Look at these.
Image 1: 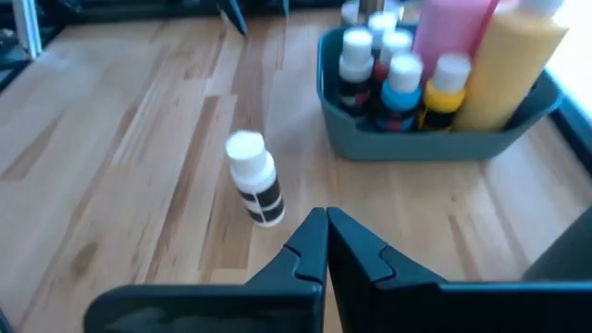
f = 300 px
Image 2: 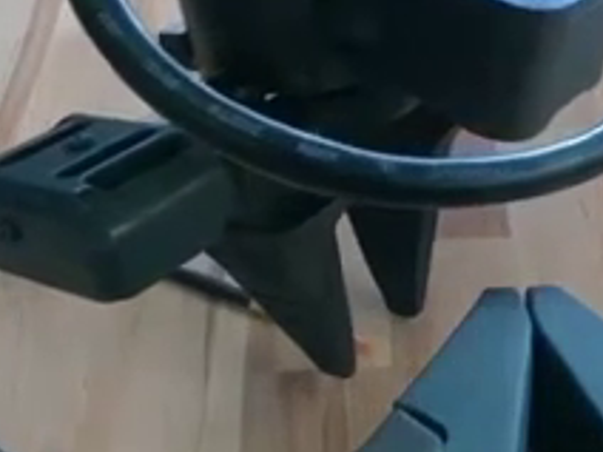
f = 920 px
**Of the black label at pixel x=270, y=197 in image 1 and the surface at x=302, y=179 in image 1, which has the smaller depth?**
black label at pixel x=270, y=197 in image 1

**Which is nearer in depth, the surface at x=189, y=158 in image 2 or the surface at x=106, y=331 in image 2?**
surface at x=189, y=158 in image 2

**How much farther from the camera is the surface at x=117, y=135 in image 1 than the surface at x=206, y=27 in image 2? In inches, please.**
5.9

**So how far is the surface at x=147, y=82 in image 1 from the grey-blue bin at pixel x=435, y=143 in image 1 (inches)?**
15.4

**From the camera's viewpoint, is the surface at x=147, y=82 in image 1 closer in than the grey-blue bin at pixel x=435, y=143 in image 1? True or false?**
false

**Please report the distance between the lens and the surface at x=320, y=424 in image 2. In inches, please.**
10.6

